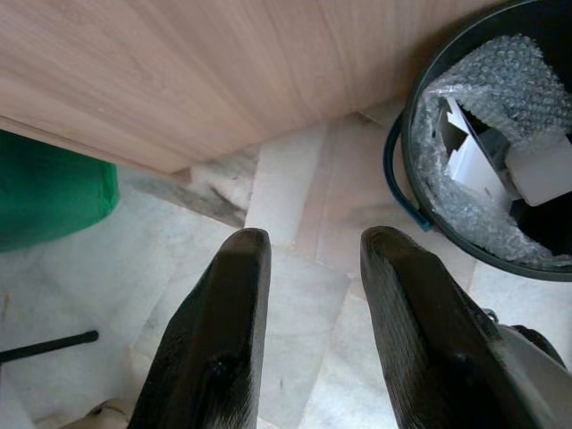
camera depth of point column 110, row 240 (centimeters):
79.9
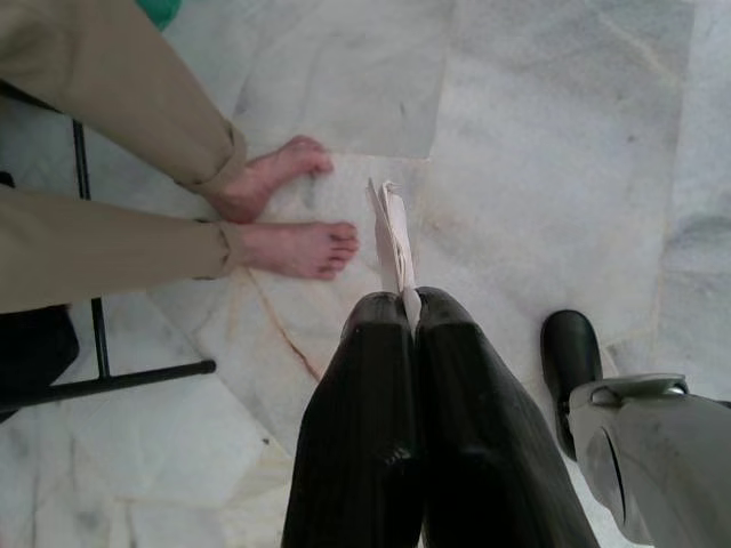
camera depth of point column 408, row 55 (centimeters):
74.5
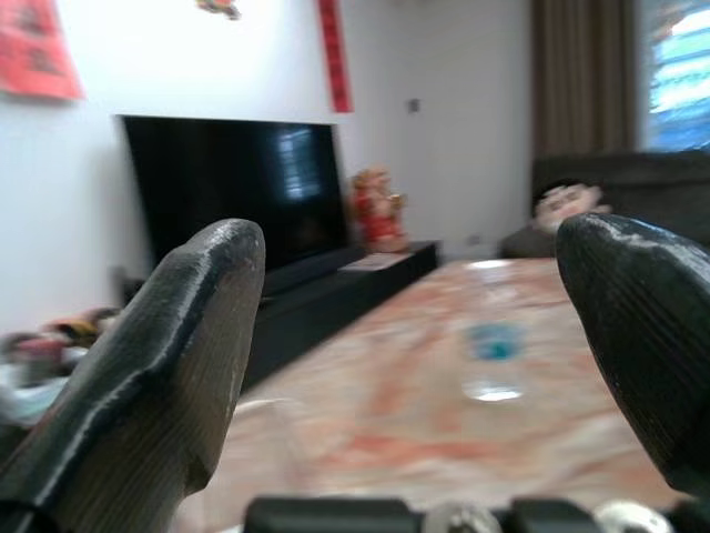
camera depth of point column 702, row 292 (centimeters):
6.1
